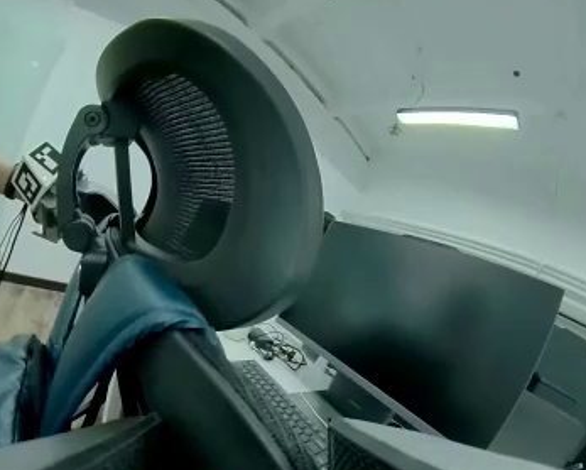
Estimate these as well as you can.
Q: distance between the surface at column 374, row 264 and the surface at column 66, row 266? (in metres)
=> 2.43 m
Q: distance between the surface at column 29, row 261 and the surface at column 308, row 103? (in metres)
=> 3.43 m
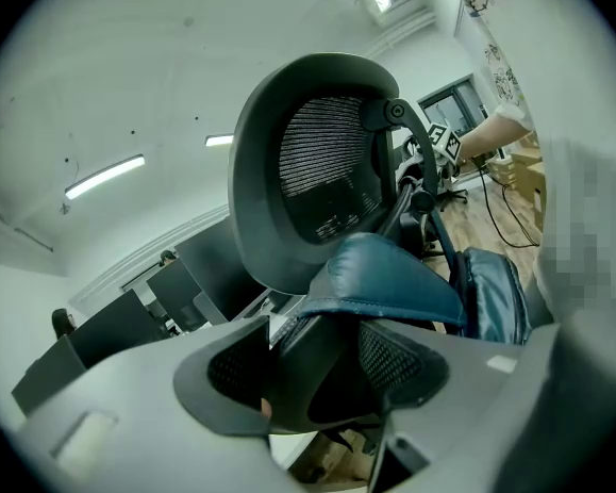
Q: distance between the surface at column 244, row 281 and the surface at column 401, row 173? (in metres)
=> 0.59 m
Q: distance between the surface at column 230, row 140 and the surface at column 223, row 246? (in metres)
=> 2.58 m
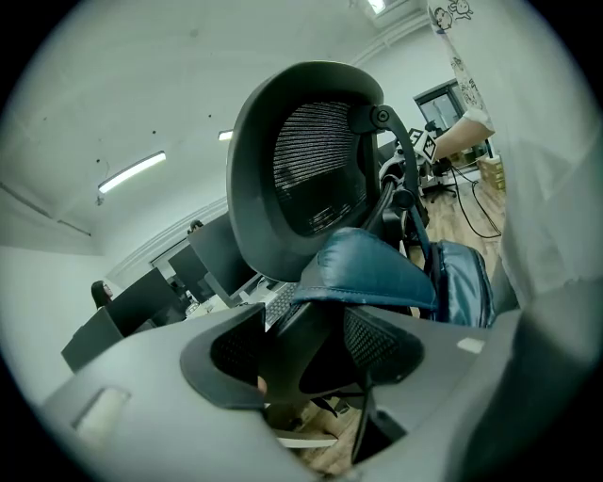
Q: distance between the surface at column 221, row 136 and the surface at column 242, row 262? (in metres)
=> 2.53 m
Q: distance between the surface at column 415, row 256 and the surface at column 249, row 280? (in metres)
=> 1.47 m
